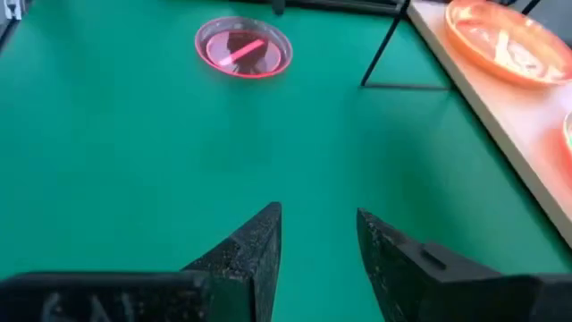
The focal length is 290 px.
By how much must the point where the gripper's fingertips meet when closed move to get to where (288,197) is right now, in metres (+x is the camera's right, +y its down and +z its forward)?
(-0.009, 0.022, 0.229)

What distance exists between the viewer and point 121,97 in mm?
372

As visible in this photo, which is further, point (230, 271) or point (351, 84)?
point (351, 84)

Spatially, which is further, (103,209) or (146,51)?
(146,51)

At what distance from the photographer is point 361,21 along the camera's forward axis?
1.962ft

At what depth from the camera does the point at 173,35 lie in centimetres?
45.9

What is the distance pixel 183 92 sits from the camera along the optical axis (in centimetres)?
39.7

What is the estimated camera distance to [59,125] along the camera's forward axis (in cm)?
33.3

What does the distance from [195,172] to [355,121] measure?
0.241 meters

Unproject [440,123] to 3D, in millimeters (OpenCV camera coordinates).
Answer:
(248, -62, 465)

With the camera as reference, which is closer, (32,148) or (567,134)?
(567,134)

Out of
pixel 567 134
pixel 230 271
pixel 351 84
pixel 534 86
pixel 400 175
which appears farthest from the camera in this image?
pixel 351 84

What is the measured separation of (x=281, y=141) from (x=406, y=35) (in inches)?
16.29

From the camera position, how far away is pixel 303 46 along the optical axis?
508 millimetres

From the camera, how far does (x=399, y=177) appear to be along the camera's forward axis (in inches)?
15.25

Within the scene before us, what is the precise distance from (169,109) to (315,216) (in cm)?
23.2

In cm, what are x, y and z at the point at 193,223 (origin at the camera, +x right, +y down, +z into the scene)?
(-9.7, 6.3, 29.9)

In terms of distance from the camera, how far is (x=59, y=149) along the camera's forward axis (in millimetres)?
316

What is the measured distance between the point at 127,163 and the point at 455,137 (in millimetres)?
467

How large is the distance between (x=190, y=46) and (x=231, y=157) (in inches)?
8.58

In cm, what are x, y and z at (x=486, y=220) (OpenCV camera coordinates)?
(26.2, 7.6, 37.5)

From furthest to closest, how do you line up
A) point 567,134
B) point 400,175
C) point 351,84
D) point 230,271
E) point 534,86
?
point 351,84, point 400,175, point 534,86, point 567,134, point 230,271

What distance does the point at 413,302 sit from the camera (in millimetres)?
65

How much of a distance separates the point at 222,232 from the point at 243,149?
10.9 centimetres

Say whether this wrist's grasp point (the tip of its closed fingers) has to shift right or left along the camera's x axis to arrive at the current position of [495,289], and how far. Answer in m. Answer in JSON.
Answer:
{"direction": "right", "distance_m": 0.020}

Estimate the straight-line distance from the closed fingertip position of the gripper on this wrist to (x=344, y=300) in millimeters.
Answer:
217

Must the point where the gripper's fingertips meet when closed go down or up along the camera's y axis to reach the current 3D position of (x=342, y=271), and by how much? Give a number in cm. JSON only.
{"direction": "down", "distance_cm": 9.5}
